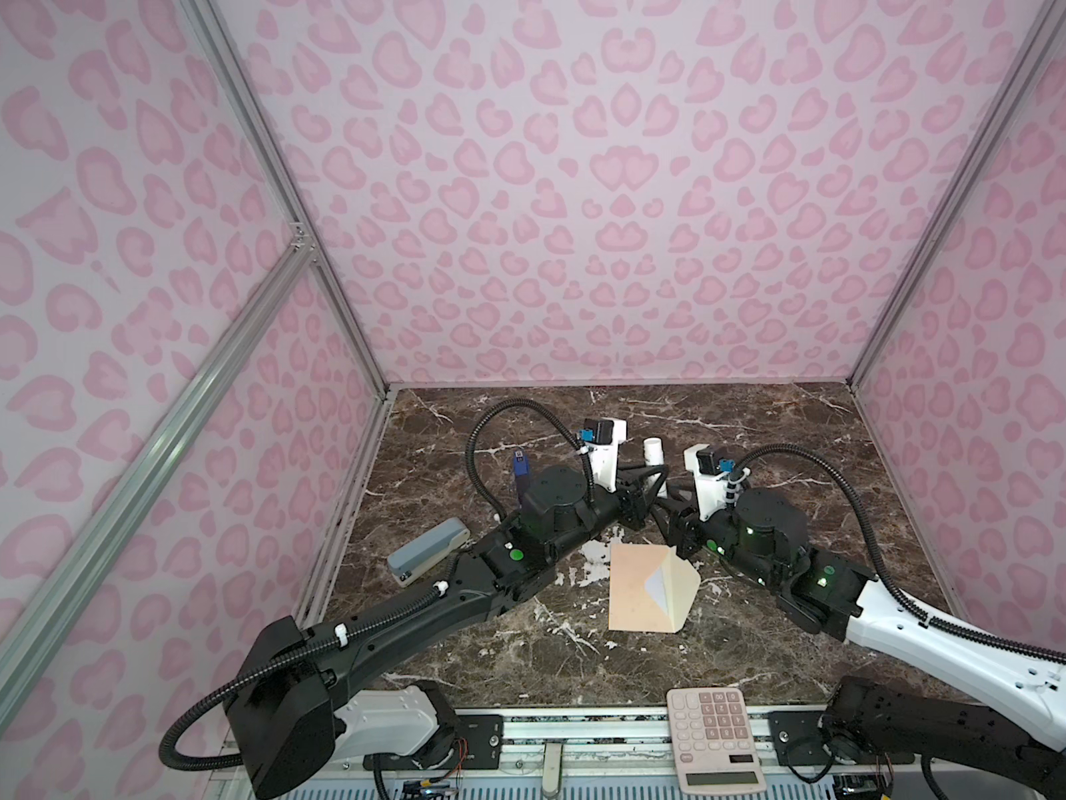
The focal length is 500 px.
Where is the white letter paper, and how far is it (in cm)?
(653, 584), 90.2 cm
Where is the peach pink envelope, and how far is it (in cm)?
(651, 591), 90.2 cm
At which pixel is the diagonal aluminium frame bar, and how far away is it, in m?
(206, 393), 0.681 m
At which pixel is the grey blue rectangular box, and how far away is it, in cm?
(406, 563), 87.7 cm
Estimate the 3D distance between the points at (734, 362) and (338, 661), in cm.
104.7
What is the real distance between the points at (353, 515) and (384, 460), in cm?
13.3
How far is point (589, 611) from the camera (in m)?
0.879
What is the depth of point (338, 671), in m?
0.420
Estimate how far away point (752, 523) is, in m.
0.531
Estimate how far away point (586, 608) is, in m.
0.881
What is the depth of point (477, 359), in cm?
121.5
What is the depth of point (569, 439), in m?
0.610
